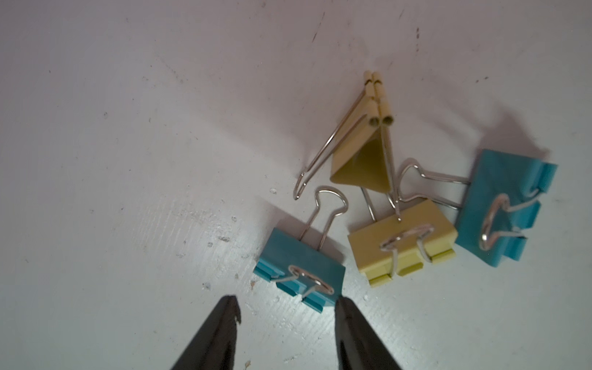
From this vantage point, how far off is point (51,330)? approximately 8.1 in
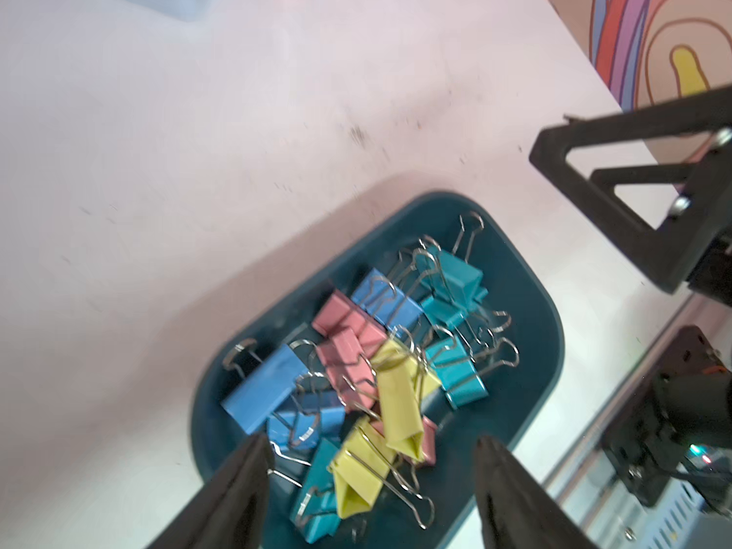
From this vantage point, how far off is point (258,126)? approximately 11.4 in
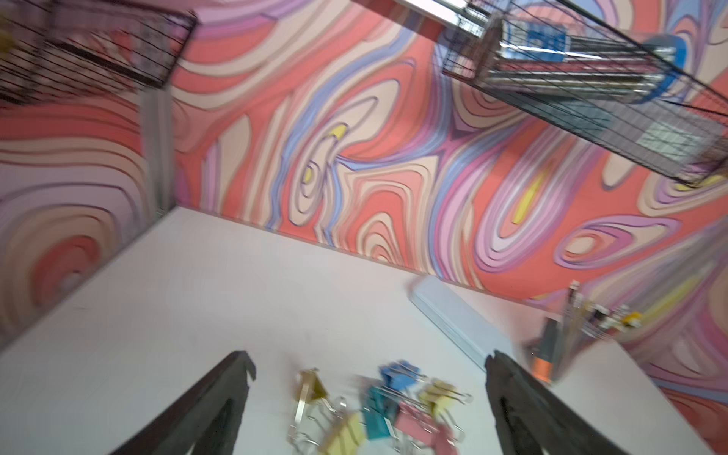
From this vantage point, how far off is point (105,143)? approximately 14.3 in
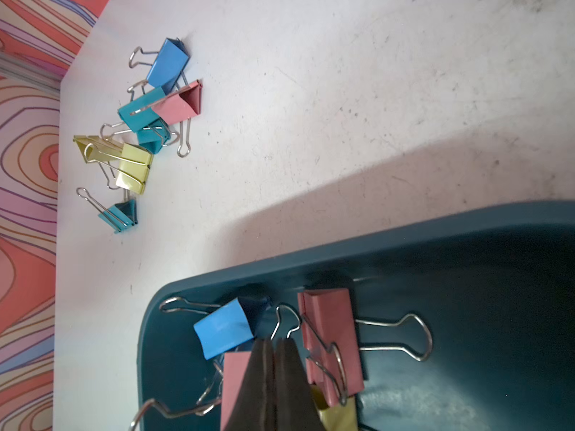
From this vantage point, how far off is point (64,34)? approximately 19.2 in
